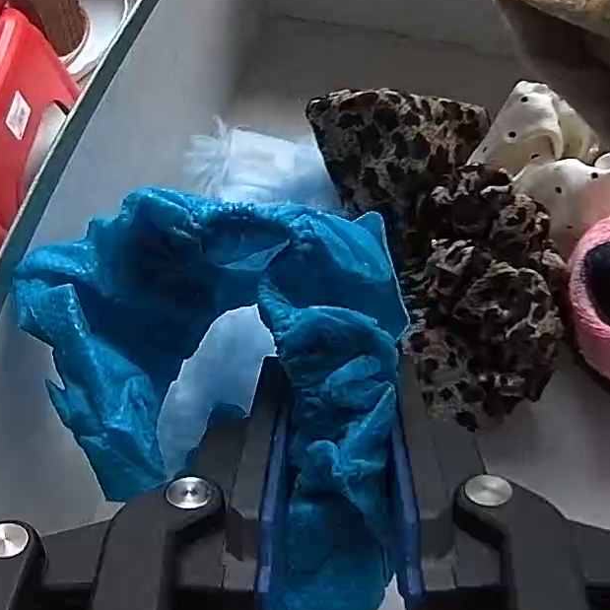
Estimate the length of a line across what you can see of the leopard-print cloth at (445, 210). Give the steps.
True span: about 10.1 cm
Edge pixels: (393, 88), (527, 401)
Span in the image = sqrt((527 - 393)^2 + (401 - 88)^2) = 340 px
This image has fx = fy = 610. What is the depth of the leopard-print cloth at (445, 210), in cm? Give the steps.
Depth = focal length * true span / span in the image = 610 * 10.1 / 340 = 18.1 cm
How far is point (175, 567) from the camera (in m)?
0.066
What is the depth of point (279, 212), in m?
0.100
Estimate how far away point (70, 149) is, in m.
0.128
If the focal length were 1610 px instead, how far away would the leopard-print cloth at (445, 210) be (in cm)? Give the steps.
Depth = focal length * true span / span in the image = 1610 * 10.1 / 340 = 47.8 cm
